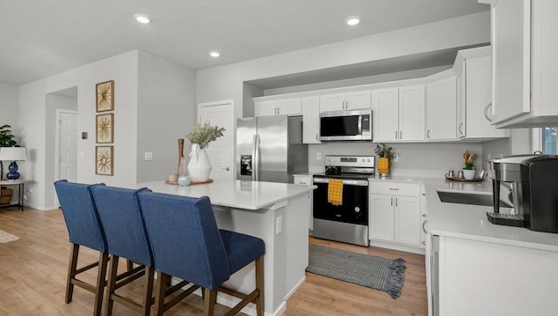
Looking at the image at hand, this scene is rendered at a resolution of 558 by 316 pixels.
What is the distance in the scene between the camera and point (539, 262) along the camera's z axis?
40.7 inches

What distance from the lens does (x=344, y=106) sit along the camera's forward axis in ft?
12.3

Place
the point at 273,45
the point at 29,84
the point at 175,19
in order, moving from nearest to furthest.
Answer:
the point at 175,19 < the point at 273,45 < the point at 29,84

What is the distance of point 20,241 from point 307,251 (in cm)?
397

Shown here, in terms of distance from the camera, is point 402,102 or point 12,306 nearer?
point 12,306

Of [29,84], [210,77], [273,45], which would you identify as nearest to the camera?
[273,45]

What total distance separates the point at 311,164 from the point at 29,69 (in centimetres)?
539

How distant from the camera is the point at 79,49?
12.5 feet

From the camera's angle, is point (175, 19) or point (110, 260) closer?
point (110, 260)

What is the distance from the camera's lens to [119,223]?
1686 millimetres

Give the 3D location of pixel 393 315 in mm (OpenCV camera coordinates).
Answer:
(864, 1191, 1985)

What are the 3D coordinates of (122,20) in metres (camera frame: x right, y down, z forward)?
(-1.79, -1.57, 2.99)

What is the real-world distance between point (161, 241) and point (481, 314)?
159 cm

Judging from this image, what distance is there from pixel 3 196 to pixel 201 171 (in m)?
5.87

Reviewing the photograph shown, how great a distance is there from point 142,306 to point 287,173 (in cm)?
244

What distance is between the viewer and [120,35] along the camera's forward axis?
132 inches

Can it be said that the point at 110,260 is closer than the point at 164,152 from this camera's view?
Yes

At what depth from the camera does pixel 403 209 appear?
315 cm

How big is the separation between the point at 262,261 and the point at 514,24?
1.84m

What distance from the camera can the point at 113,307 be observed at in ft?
6.72

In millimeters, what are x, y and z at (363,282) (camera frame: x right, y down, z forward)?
(794, 1167, 2468)

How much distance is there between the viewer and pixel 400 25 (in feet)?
9.98

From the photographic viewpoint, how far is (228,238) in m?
1.77
